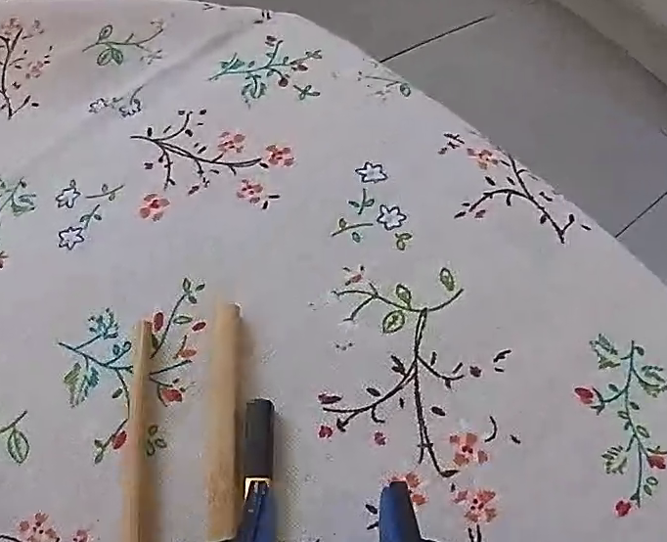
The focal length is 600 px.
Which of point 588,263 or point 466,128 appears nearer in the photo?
point 588,263

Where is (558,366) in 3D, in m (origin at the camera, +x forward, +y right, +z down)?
(0.164, 0.065, 0.026)

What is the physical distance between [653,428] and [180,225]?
0.515 ft

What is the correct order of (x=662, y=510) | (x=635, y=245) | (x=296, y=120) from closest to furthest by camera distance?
(x=662, y=510) < (x=296, y=120) < (x=635, y=245)

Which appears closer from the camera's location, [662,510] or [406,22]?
[662,510]

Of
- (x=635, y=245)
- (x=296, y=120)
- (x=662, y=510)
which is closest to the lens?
(x=662, y=510)

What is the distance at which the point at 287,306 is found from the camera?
6.79 inches

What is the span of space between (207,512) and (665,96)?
2.263ft

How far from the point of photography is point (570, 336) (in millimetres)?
169

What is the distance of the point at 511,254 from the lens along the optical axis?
0.183 metres

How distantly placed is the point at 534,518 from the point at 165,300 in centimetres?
12.0

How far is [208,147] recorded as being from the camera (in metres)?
0.203

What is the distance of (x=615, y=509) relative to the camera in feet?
0.469

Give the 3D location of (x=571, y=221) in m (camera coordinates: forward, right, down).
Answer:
(0.190, 0.079, -0.018)

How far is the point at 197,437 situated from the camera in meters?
0.153

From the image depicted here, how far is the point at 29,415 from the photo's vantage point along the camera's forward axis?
0.154 m

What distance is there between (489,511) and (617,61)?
66.2cm

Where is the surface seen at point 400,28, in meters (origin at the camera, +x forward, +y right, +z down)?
(0.641, 0.074, -0.275)

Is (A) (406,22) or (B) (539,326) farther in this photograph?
(A) (406,22)

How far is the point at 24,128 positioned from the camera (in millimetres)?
213

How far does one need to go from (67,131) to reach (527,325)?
0.580ft

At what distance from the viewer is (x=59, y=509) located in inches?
5.55

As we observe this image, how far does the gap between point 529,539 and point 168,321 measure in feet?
0.384
